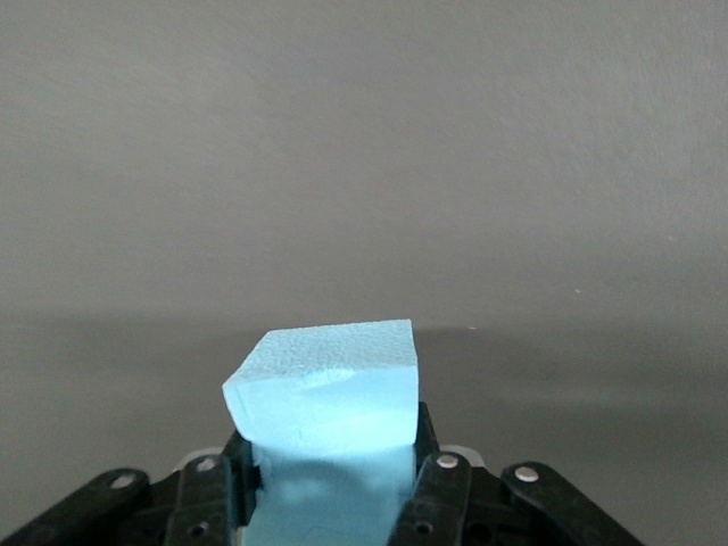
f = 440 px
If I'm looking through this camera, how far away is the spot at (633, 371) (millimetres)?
234

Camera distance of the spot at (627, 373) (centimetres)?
23.4

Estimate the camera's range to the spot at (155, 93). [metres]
0.226

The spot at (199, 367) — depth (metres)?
0.246

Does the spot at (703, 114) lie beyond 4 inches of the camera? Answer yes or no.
Yes.

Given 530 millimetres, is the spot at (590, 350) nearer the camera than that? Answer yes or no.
Yes.

